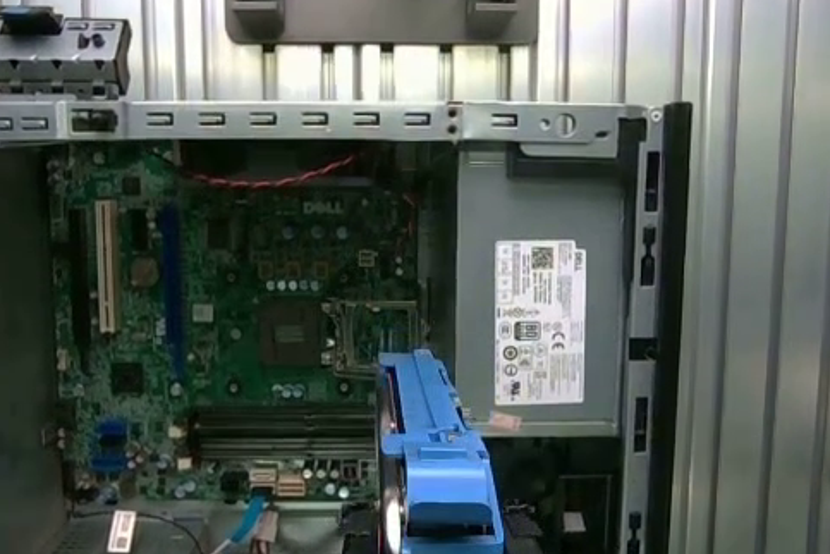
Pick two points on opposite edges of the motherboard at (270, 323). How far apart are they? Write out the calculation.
True size: about 24.3 cm
Endpoints: (55, 323), (420, 323)
Apparent size = 420 - 55 = 365 px
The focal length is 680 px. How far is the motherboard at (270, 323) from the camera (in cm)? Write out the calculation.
Depth = focal length * true size / apparent size = 680 * 24.3 / 365 = 45.3 cm
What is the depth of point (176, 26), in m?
0.451
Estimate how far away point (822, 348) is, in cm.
48.8
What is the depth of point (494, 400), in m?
0.322
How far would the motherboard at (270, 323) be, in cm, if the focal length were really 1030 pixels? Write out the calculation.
Depth = focal length * true size / apparent size = 1030 * 24.3 / 365 = 68.6 cm
